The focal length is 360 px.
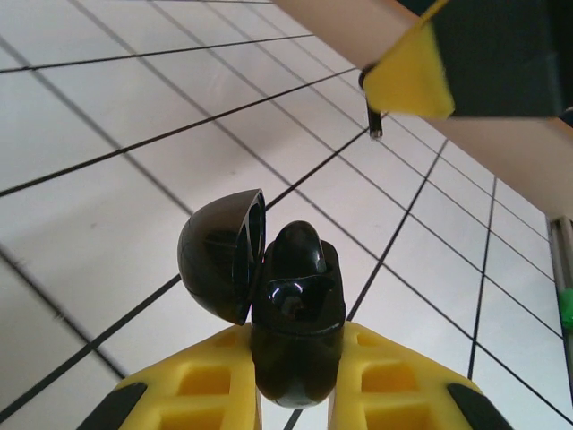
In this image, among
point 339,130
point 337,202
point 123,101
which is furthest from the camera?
point 339,130

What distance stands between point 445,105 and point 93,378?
187 mm

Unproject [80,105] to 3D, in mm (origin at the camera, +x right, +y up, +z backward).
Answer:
(-154, 84, -265)

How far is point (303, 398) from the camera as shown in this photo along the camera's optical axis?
0.074 m

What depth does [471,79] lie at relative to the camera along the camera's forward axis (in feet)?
0.398

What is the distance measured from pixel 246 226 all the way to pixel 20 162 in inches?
7.92

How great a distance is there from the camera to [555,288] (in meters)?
0.424

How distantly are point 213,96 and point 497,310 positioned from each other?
0.348 metres

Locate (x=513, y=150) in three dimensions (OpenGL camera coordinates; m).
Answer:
(0.401, 0.116, -0.615)

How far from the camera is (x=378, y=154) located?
0.439 m

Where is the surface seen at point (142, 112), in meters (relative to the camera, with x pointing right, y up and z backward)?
(-0.117, 0.086, -0.291)

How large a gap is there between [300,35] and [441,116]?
54.2cm

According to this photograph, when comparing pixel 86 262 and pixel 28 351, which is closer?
pixel 28 351

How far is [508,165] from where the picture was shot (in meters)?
0.627

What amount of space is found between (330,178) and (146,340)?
233mm

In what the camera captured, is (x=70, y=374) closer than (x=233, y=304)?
No

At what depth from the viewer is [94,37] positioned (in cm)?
32.8

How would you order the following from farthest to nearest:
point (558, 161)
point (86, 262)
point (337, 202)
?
point (558, 161) > point (337, 202) > point (86, 262)

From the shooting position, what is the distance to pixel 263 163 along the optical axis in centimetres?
32.0

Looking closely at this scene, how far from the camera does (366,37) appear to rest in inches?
25.70

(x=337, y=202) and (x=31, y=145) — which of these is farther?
(x=337, y=202)

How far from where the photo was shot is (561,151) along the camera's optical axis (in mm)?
583
